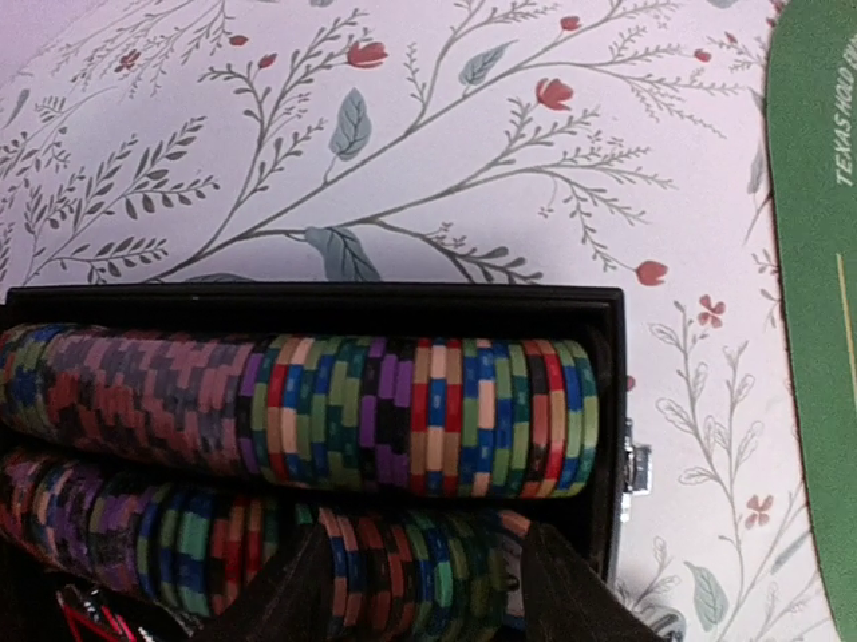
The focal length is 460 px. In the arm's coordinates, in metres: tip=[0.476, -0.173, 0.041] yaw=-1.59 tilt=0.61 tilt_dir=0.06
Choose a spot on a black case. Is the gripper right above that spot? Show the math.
Black case: at (587, 314)
Spot straight below the gripper: (426, 545)
Error right in the picture ≈ 0.039 m
Error up in the picture ≈ 0.054 m
Picture right, in the arm's axes = (cos(yaw), sin(yaw)) = (cos(-1.59), sin(-1.59)) = (-0.019, -1.000)
Picture up, in the arm's axes = (-sin(yaw), cos(yaw)) = (1.000, -0.019)
Move = error right * picture right + error up * picture up = 0.039 * (-0.019, -1.000) + 0.054 * (1.000, -0.019) = (0.053, -0.040) m
Goal = tip + move = (0.476, -0.173) + (0.053, -0.040) = (0.529, -0.213) m
Length of the move = sqrt(0.053^2 + (-0.040)^2) = 0.066 m
Lined up (within 0.02 m)? 0.066 >= 0.02, so no
